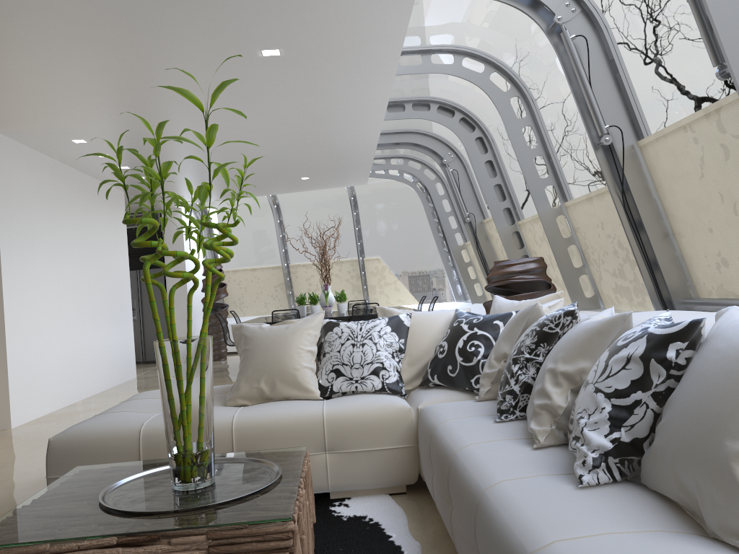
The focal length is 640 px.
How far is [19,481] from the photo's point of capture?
4150mm

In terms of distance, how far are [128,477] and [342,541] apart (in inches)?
36.5

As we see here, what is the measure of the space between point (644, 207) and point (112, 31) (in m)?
3.74

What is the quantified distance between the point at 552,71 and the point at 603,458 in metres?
4.25

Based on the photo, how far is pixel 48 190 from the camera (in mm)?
7356

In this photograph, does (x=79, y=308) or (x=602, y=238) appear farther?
(x=79, y=308)

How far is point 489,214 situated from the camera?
8.71 m

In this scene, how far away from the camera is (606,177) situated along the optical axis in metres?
4.40

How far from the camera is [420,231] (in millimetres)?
12321

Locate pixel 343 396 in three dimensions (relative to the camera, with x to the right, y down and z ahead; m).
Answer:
(-0.14, 0.67, 3.56)

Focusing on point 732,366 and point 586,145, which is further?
point 586,145

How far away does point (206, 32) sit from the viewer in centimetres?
435

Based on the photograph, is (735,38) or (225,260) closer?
(225,260)

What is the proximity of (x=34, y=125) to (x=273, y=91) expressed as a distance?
95.7 inches

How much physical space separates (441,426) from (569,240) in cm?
369

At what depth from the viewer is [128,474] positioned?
2470 millimetres

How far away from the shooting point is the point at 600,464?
172 cm

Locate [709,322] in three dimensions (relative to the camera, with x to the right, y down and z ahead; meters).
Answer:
(1.28, 0.17, 2.42)

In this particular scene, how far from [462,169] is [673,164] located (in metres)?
5.06

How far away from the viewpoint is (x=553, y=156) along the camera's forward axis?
19.3 feet

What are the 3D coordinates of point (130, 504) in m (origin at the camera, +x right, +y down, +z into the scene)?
(-0.78, 0.74, 2.08)

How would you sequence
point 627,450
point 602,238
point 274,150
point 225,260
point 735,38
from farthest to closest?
point 274,150 > point 602,238 > point 735,38 > point 225,260 > point 627,450

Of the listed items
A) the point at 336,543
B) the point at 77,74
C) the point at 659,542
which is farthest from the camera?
the point at 77,74
